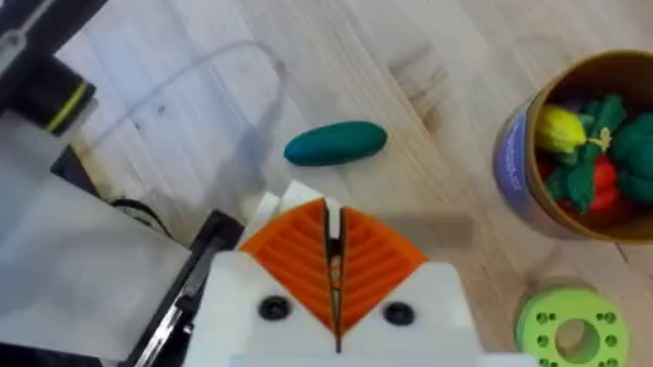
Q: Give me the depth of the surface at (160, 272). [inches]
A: Depth: 8.0 inches.
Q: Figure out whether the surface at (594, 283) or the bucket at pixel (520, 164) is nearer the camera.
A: The bucket at pixel (520, 164).
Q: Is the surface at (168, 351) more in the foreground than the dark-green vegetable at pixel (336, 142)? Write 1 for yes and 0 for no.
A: 1
